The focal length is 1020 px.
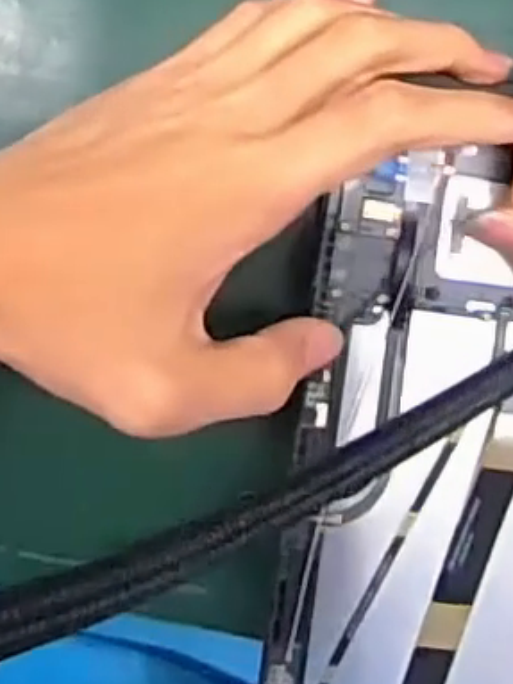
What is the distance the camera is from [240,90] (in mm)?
296

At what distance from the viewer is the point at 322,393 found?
1.076 feet

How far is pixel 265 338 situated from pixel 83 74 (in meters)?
0.120

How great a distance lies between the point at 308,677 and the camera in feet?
1.126

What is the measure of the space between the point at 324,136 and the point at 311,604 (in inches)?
6.02

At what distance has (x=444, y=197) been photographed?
1.054 ft

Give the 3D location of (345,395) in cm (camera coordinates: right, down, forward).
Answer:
(2.9, 1.6, 32.9)

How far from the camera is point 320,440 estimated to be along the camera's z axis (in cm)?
33.0

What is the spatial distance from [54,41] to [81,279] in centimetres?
10.4

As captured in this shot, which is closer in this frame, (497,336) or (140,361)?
(140,361)

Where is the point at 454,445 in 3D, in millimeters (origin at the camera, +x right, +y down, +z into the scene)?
(64, 33, 334)

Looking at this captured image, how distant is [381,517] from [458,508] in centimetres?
2.5

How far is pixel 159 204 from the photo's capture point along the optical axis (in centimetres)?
27.9

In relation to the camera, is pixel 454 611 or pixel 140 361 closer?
pixel 140 361

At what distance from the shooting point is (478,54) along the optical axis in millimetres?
306

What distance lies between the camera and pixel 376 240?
1.058ft

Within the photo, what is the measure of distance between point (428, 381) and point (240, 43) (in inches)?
4.86

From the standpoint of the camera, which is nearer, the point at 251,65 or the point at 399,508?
the point at 251,65

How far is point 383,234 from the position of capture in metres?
0.322

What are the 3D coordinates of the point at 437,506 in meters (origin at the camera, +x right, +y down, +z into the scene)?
(0.058, 0.052, 0.337)

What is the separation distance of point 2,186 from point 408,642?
0.191 meters
